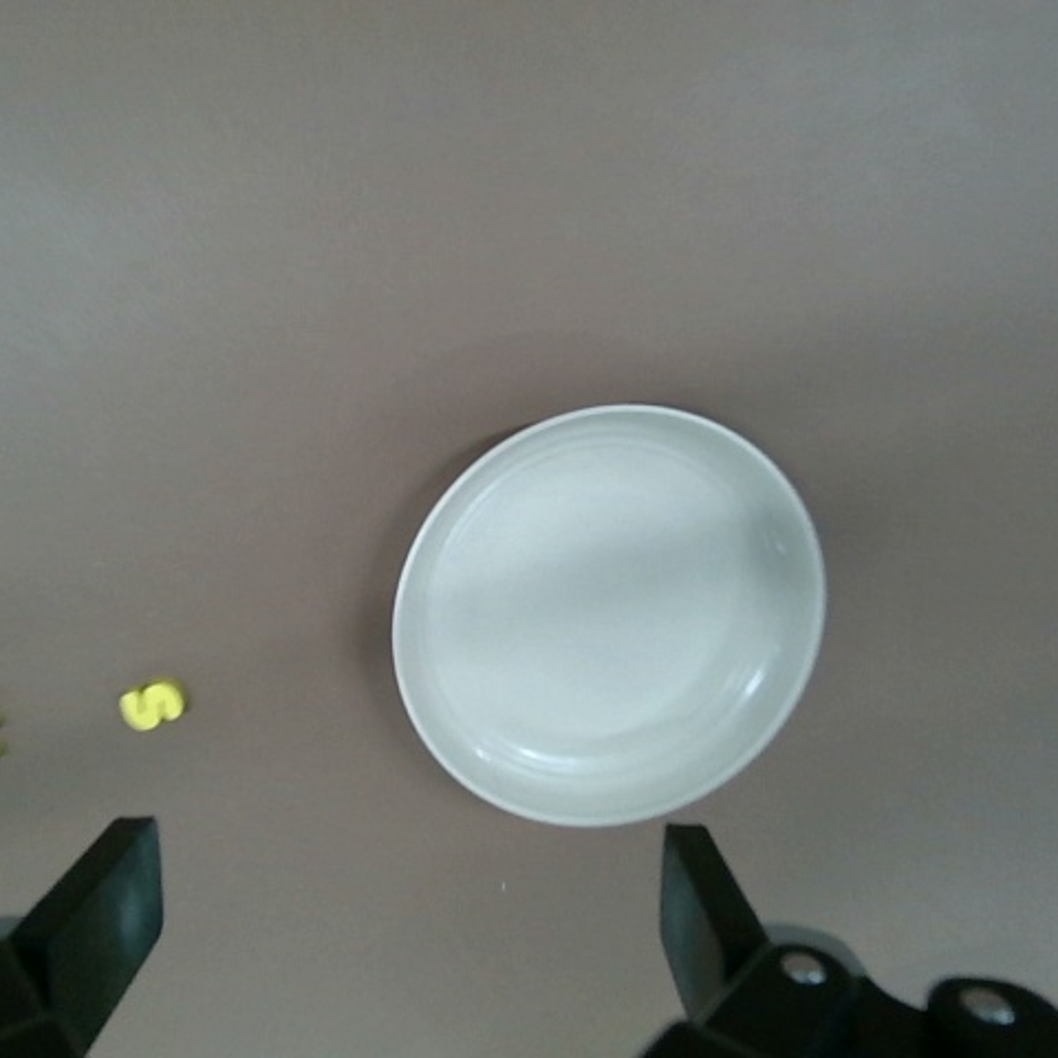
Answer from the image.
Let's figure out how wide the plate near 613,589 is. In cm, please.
Best guess: 19.9cm.

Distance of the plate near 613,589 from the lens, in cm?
It's about 39.8cm away.

